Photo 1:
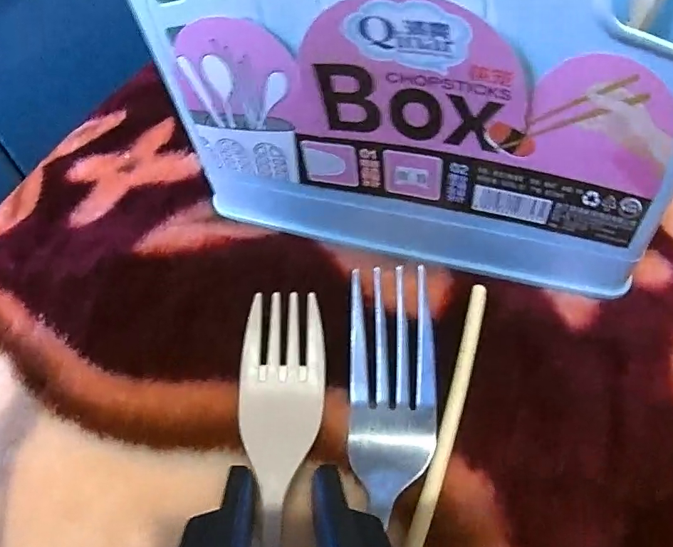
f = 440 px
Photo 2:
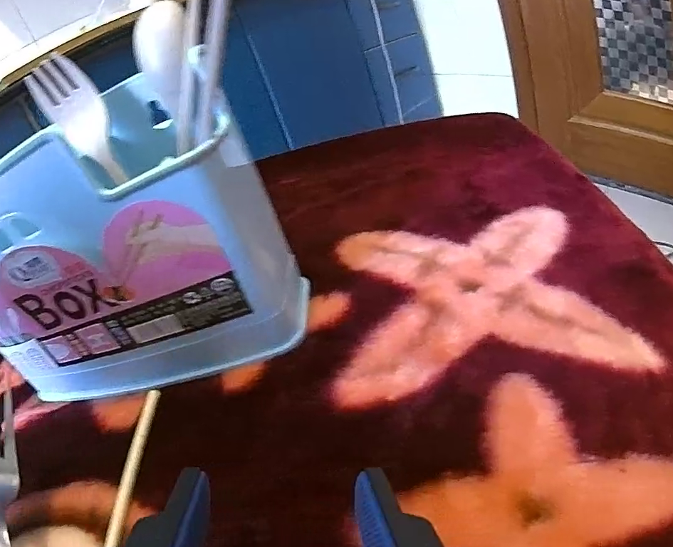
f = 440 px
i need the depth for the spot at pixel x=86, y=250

16.2 cm

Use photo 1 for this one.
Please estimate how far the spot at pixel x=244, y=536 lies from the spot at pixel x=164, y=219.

15.8 cm

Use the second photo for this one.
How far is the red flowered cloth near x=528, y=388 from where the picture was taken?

14.7 cm

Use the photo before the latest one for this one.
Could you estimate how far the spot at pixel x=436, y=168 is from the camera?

13.5 cm

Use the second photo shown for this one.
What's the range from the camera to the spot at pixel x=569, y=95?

119.2 cm

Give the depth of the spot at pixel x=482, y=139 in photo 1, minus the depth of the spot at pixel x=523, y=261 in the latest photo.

-9.0 cm

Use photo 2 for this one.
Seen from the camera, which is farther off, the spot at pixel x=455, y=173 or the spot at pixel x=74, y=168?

the spot at pixel x=455, y=173

